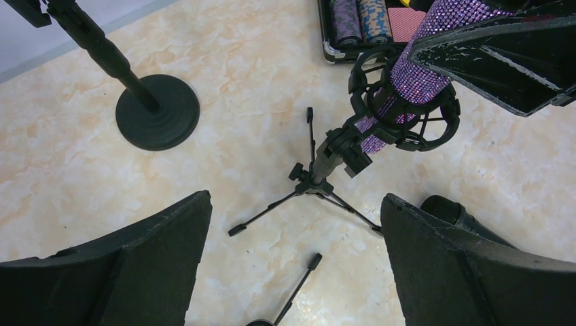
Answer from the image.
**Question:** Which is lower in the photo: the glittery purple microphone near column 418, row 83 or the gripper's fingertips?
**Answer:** The gripper's fingertips

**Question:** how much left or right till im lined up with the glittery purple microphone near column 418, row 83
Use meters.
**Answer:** Right by 0.087 meters

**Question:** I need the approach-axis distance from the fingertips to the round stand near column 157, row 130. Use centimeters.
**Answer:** 19.9 centimeters

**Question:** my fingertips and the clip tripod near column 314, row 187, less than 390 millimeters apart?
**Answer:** Yes

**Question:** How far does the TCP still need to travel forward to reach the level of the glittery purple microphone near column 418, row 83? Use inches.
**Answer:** 3.6 inches

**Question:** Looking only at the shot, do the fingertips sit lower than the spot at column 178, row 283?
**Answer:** No

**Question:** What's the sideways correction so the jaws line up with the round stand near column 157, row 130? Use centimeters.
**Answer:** Left by 17.9 centimeters

